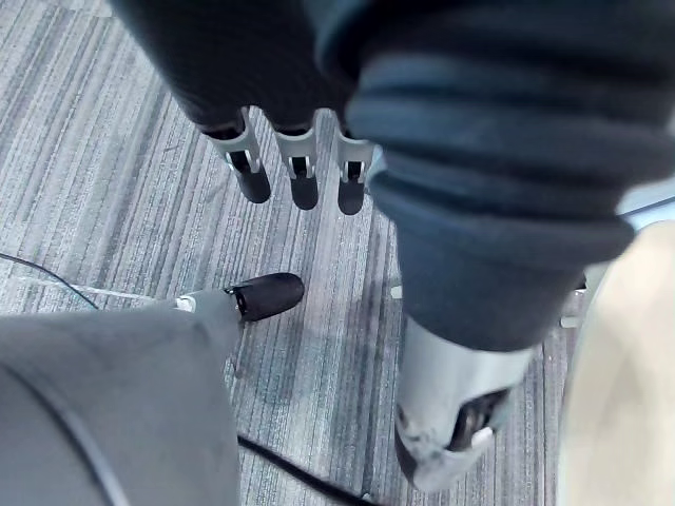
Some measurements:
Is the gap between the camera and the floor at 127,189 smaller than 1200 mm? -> yes
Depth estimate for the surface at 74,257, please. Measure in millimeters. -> Roughly 510 mm from the viewpoint.
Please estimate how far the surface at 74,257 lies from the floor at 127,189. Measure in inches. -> 5.3 in
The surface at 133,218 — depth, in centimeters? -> Depth: 53.8 cm.
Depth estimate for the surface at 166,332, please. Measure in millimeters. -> Around 184 mm.
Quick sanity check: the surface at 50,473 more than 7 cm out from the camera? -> yes
